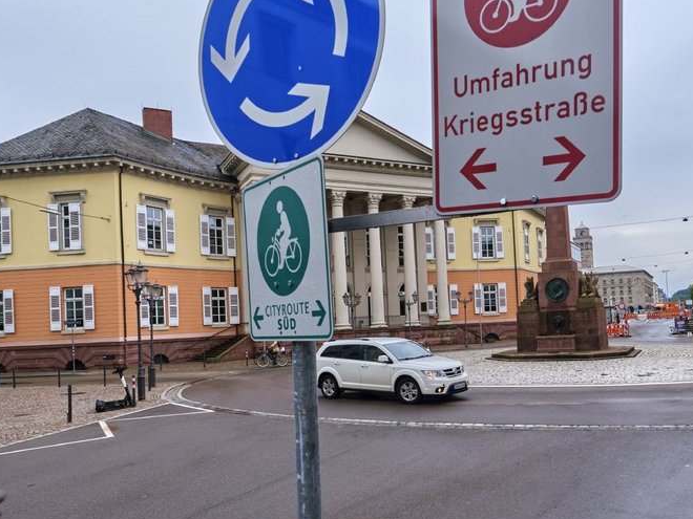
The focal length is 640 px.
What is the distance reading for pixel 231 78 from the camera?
1862 mm

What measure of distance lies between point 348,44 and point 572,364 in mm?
24600

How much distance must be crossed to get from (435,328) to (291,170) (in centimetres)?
4020

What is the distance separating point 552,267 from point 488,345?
16.0 meters

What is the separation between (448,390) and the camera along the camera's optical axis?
15512 mm

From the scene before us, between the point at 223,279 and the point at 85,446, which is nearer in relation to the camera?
the point at 85,446

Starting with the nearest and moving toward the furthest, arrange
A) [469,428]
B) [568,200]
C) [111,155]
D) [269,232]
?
[568,200] → [269,232] → [469,428] → [111,155]

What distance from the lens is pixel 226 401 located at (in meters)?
18.4

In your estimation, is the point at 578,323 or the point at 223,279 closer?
the point at 578,323

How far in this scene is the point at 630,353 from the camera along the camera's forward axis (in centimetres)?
2664

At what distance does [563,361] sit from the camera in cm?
2547

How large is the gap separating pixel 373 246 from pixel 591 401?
2504cm

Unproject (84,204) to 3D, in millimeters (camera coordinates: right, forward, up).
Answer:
(-13918, 34526, 2878)

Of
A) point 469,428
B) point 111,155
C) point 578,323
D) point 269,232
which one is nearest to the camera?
point 269,232

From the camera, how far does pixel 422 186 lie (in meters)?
41.3

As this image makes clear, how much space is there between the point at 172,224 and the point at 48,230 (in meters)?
6.39

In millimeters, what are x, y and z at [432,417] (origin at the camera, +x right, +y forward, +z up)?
(1821, 13360, -3364)

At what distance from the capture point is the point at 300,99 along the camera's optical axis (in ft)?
5.54

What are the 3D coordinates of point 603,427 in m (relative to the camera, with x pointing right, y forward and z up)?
(4.61, 11.22, -3.01)

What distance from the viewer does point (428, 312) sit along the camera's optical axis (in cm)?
4462

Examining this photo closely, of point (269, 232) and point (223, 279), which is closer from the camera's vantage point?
point (269, 232)

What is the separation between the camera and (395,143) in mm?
40900

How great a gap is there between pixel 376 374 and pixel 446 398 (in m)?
1.92
